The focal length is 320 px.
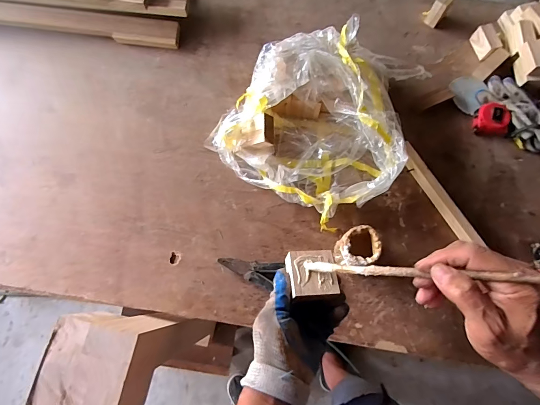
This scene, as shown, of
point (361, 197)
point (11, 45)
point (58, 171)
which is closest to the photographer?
point (361, 197)

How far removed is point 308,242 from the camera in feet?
2.006

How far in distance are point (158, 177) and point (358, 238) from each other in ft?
1.340

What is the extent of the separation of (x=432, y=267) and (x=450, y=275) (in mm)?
18

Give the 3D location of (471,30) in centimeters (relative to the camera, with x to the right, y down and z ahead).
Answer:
(46.3, -39.5, 74.1)

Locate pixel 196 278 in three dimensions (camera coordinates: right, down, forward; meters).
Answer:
(-0.135, 0.139, 0.589)

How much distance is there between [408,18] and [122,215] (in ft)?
2.520

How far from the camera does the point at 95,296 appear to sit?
22.65 inches

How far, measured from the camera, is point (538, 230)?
612mm

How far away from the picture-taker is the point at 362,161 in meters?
0.657

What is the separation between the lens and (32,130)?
698mm

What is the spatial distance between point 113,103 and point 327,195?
51.0 centimetres

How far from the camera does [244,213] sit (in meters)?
0.624

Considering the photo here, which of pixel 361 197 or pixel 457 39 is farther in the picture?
pixel 457 39

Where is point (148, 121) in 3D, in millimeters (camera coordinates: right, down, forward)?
(-263, -174, 698)

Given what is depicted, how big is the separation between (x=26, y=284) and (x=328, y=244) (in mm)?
551

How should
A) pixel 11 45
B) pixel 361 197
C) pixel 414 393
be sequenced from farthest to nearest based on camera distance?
1. pixel 414 393
2. pixel 11 45
3. pixel 361 197

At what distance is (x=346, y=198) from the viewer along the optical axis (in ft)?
1.985

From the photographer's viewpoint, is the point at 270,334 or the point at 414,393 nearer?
the point at 270,334

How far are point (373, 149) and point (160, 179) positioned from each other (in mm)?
417

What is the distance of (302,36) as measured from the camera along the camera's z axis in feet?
2.059

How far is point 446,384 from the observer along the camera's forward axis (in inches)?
44.32

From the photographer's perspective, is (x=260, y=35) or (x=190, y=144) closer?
(x=190, y=144)
